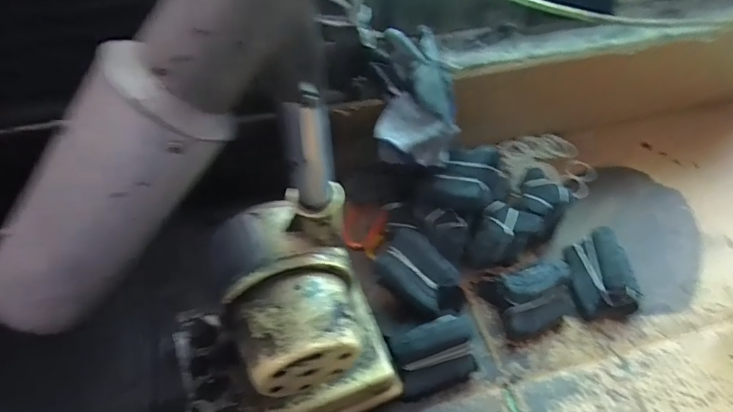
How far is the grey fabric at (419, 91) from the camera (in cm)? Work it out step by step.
Opposite edges: (421, 25), (424, 166)
Physical size ≈ 17.1 cm
Size in pixels = √((424 - 421)² + (166 - 25)²) = 141 px
Focal length ≈ 460 px
Distance = focal length · physical size / size in pixels = 460 · 17.1 / 141 = 55.8 cm
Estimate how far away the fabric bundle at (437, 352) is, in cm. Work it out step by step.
Opposite edges: (393, 360), (473, 329)
Physical size ≈ 9.5 cm
Size in pixels = √((473 - 393)² + (360 - 329)²) = 86 px
Distance = focal length · physical size / size in pixels = 460 · 9.5 / 86 = 50.8 cm
